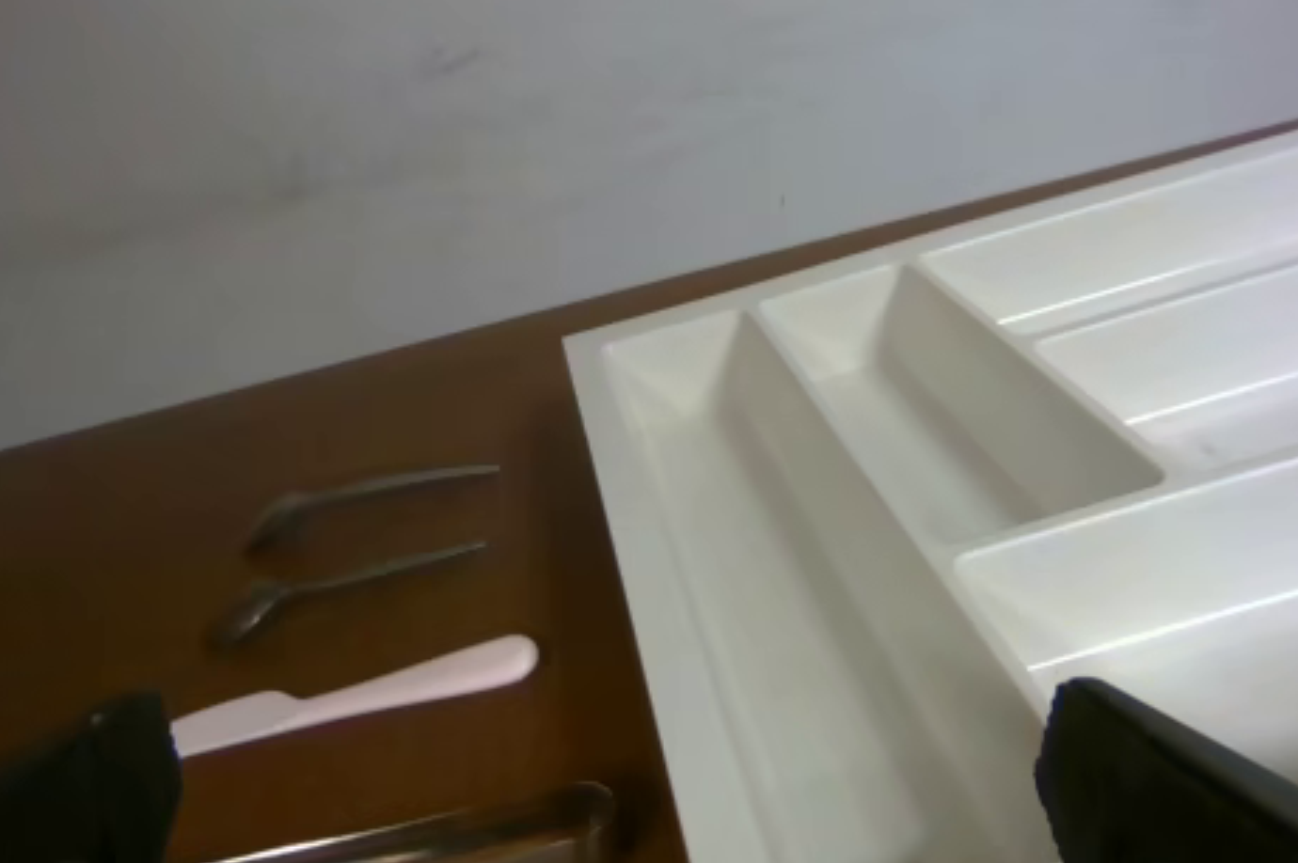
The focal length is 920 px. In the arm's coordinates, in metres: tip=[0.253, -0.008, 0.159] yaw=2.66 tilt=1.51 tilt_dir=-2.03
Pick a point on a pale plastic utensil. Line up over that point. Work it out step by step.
Pale plastic utensil: pixel (489, 664)
Going straight down, the gripper lands: below the image
Offset right in the image ≈ -0.086 m
Offset up in the image ≈ 0.183 m
Image right, in the arm's axes = (cos(yaw), sin(yaw)) = (cos(2.66), sin(2.66)) = (-0.886, 0.463)
Image up, in the arm's axes = (-sin(yaw), cos(yaw)) = (-0.463, -0.886)
Move = offset right · image right + offset up · image up = -0.086 · (-0.886, 0.463) + 0.183 · (-0.463, -0.886) = (-0.009, -0.202) m
Target = tip + move = (0.253, -0.008) + (-0.009, -0.202) = (0.244, -0.210) m
Distance to move = √((-0.009)² + (-0.202)²) = 0.202 m
Already lined up (within 0.02 m)? 0.202 ≥ 0.02, so no
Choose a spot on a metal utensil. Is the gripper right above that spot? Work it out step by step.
Metal utensil: pixel (503, 855)
Going straight down, the gripper lands: below the image
Offset right in the image ≈ -0.072 m
Offset up in the image ≈ 0.102 m
Image right, in the arm's axes = (cos(yaw), sin(yaw)) = (cos(2.66), sin(2.66)) = (-0.886, 0.463)
Image up, in the arm's axes = (-sin(yaw), cos(yaw)) = (-0.463, -0.886)
Move = offset right · image right + offset up · image up = -0.072 · (-0.886, 0.463) + 0.102 · (-0.463, -0.886) = (0.017, -0.124) m
Target = tip + move = (0.253, -0.008) + (0.017, -0.124) = (0.270, -0.132) m
Distance to move = √(0.017² + (-0.124)²) = 0.125 m
Lined up (within 0.02 m)? 0.125 ≥ 0.02, so no
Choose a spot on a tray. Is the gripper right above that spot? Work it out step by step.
Tray: pixel (1099, 435)
Going straight down, the gripper lands: below the image
Offset right in the image ≈ 0.139 m
Offset up in the image ≈ 0.198 m
Image right, in the arm's axes = (cos(yaw), sin(yaw)) = (cos(2.66), sin(2.66)) = (-0.886, 0.463)
Image up, in the arm's axes = (-sin(yaw), cos(yaw)) = (-0.463, -0.886)
Move = offset right · image right + offset up · image up = 0.139 · (-0.886, 0.463) + 0.198 · (-0.463, -0.886) = (-0.215, -0.111) m
Target = tip + move = (0.253, -0.008) + (-0.215, -0.111) = (0.038, -0.119) m
Distance to move = √((-0.215)² + (-0.111)²) = 0.242 m
Lined up (within 0.02 m)? 0.242 ≥ 0.02, so no
